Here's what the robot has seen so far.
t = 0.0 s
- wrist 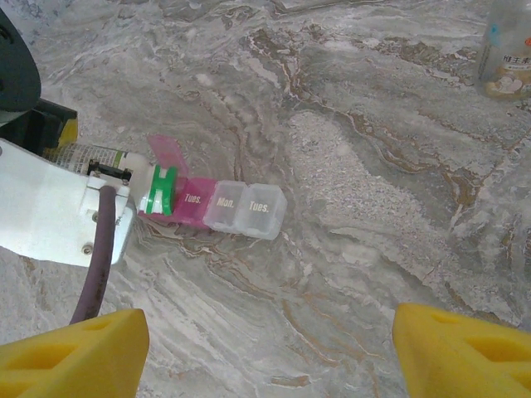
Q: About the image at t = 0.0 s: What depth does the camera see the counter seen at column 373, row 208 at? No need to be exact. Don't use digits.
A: nine inches
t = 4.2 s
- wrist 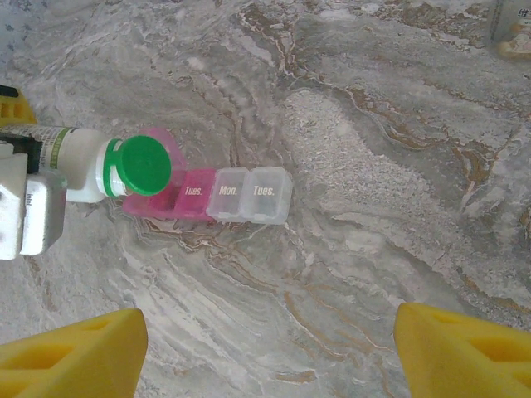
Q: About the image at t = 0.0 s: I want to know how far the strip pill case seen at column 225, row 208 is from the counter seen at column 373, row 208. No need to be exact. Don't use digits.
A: four inches
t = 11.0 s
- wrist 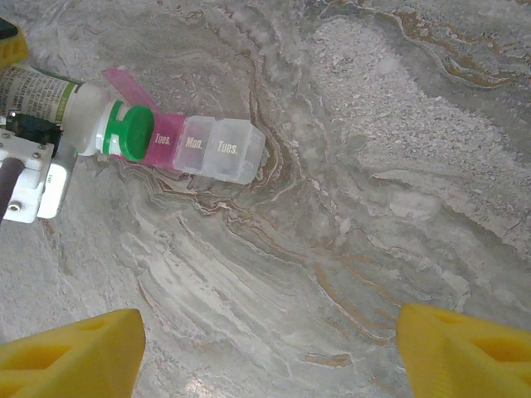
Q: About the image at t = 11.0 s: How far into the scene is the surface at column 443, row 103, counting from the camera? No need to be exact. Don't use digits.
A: seven inches
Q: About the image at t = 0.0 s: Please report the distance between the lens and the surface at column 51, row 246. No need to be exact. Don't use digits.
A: seven inches
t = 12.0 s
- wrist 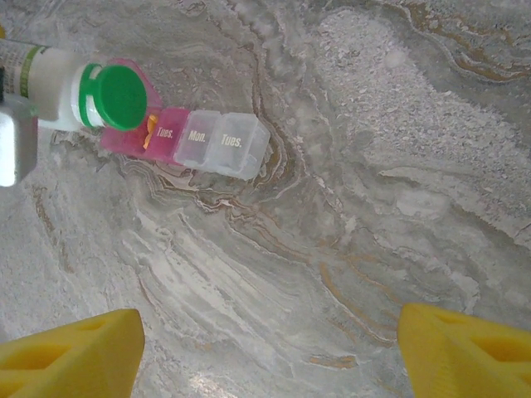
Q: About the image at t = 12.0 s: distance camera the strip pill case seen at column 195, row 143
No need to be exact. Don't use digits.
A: eight inches
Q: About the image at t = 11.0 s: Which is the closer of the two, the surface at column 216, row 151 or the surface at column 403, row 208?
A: the surface at column 403, row 208
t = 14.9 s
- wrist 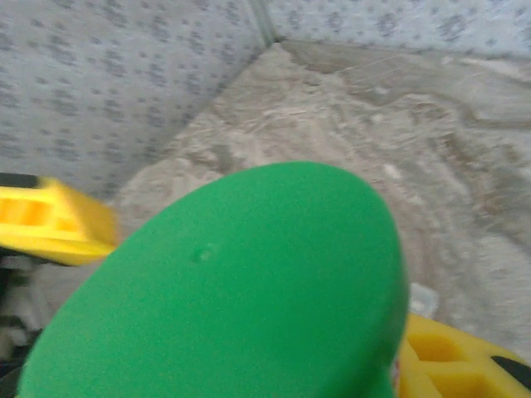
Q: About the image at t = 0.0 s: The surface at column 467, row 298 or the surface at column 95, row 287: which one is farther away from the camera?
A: the surface at column 467, row 298
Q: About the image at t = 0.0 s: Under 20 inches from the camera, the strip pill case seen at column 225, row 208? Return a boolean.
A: true
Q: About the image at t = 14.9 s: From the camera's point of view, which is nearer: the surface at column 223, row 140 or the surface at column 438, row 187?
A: the surface at column 438, row 187
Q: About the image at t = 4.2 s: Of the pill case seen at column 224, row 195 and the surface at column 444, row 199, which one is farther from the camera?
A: the pill case seen at column 224, row 195
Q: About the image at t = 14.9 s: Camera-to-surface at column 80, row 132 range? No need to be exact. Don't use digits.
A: twenty-four inches
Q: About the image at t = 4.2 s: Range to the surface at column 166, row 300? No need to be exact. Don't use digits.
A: ten inches
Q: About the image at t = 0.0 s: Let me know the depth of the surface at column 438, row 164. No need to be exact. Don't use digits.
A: nine inches
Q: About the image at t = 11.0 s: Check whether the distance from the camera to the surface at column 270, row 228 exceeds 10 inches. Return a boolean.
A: false
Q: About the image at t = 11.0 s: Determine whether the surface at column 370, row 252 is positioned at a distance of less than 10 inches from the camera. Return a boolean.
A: true
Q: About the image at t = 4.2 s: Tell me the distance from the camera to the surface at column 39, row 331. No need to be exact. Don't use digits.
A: eleven inches
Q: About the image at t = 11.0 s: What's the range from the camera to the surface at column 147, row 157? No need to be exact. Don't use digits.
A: nine inches
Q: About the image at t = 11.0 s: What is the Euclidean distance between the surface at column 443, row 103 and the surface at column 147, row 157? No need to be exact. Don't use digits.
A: eight inches
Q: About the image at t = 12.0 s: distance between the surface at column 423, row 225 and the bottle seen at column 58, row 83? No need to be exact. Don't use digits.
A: nine inches
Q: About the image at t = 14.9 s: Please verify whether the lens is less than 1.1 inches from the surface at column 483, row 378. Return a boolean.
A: false
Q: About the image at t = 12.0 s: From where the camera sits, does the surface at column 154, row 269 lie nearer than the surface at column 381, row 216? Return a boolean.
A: false
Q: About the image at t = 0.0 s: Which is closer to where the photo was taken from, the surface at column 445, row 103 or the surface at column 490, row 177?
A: the surface at column 490, row 177
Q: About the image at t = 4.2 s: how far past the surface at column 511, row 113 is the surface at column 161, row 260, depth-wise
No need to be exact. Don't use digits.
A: two inches
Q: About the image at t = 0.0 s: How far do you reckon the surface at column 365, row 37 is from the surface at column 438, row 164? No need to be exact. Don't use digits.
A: seven inches
